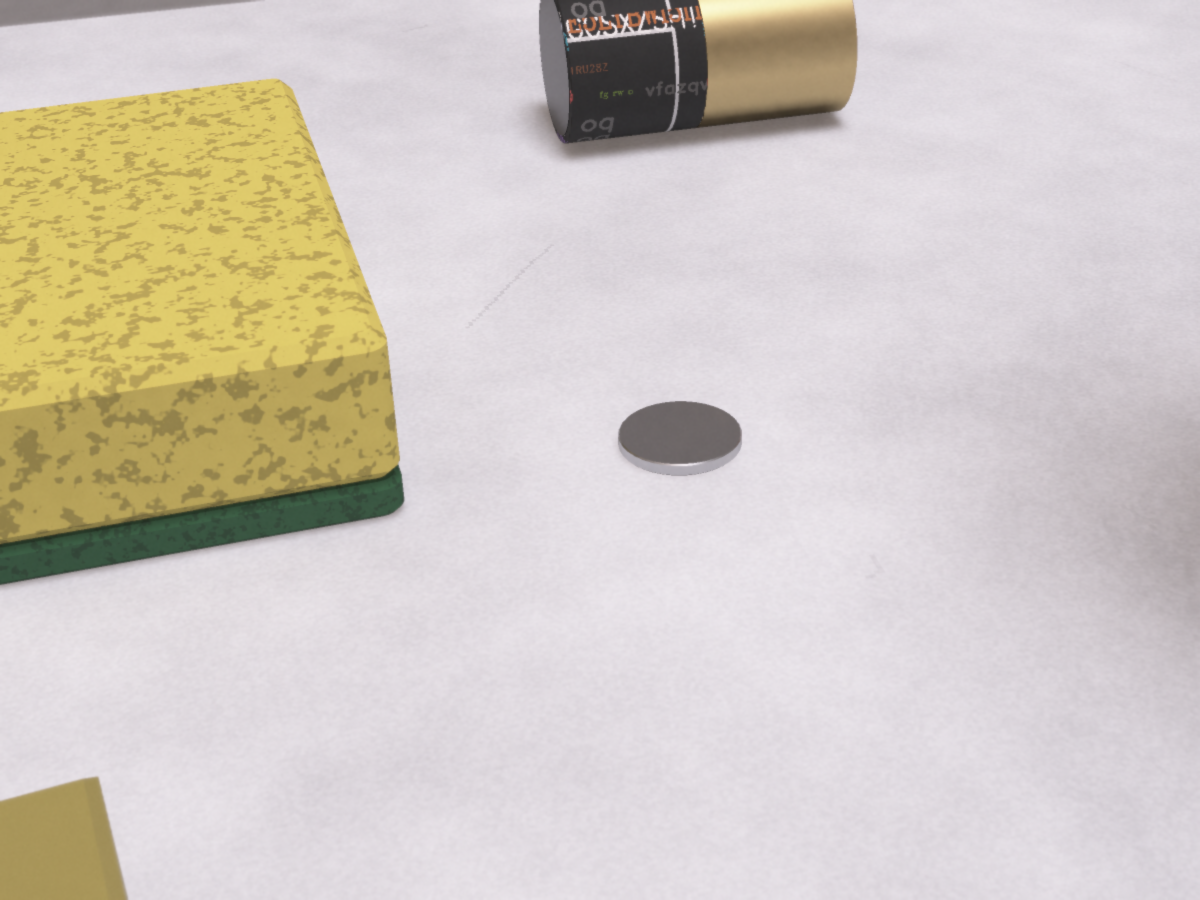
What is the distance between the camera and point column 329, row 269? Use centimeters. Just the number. 25.9
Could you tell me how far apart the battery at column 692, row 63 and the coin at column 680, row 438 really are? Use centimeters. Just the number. 11.8
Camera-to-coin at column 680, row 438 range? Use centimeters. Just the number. 26.8
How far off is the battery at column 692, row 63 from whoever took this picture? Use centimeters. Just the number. 35.8
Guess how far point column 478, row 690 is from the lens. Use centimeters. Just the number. 22.2
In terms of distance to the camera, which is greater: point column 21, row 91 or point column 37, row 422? point column 21, row 91
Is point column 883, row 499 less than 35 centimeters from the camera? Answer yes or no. yes
